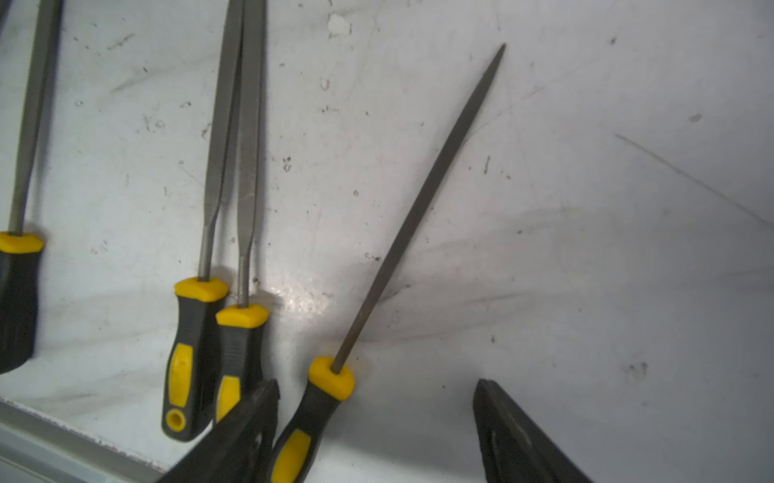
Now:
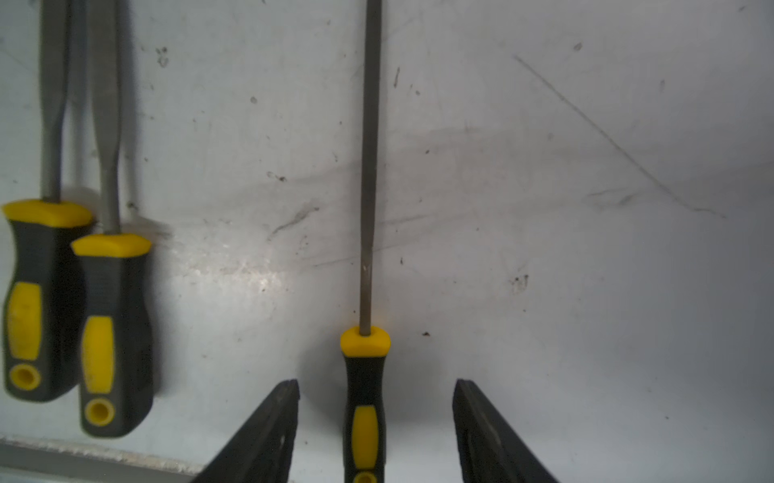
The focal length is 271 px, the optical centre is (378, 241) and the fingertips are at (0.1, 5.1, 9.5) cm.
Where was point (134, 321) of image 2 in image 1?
[254, 380]
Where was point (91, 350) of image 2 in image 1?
[223, 402]
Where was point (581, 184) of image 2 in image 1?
[711, 262]
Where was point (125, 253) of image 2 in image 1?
[253, 324]
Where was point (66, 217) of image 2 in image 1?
[213, 293]
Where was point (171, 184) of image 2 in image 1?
[286, 263]
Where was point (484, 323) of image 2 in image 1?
[592, 414]
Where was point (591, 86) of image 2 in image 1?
[718, 157]
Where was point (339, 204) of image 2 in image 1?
[429, 282]
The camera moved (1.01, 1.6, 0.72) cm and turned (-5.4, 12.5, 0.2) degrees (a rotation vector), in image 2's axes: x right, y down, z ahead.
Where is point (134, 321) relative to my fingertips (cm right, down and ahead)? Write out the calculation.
Match in image 1: (254, 380)
Lens distortion: small
Without the rotation = (254, 380) rotated by (5.4, -12.5, -0.2) degrees = (182, 366)
Shift in x = 182 - 134 = 48 px
Pixels from centre = 182 - 378 = -196 px
Depth = (focal length * move right - pixels from centre * move ahead) / shift = (271 * 1.01 - (-196) * 0.72) / 48 = (273.71 - (-141.12)) / 48 = 414.83 / 48 = 8.6 cm
Right of the camera ~ -7.8 cm
Down from the camera ~ 2.4 cm
From the fingertips = (right, down, depth) - fingertips = (-7.8, 2.4, 8.6) - (0.1, 5.1, 9.5) = (-7.9, -2.7, -0.9) cm
Is that point where the fingertips would close? no
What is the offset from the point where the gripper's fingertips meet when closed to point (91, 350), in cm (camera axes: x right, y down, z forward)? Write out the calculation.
Match in image 1: (223, 402)
Lens distortion: small
Without the rotation = (223, 402) rotated by (5.4, -12.5, -0.2) degrees = (145, 393)
Shift in x = 145 - 91 = 54 px
Pixels from centre = 145 - 378 = -233 px
Depth = (focal length * move right - pixels from centre * move ahead) / shift = (271 * 1.01 - (-233) * 0.72) / 54 = (273.71 - (-167.76)) / 54 = 441.47 / 54 = 8.2 cm
Right of the camera ~ -8.7 cm
Down from the camera ~ 3.1 cm
From the fingertips = (right, down, depth) - fingertips = (-8.7, 3.1, 8.2) - (0.1, 5.1, 9.5) = (-8.8, -2.0, -1.3) cm
Is that point where the fingertips would close? no
